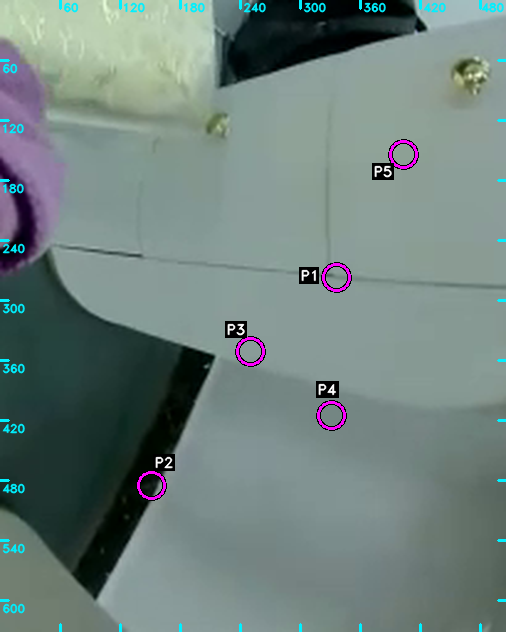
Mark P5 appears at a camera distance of twenty-five centimetres.
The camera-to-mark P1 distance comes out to thirty-one centimetres.
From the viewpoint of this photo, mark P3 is forty-two centimetres away.
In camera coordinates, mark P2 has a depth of eighty-one centimetres.
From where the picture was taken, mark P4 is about seventy-four centimetres away.
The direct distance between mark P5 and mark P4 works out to fifty-seven centimetres.
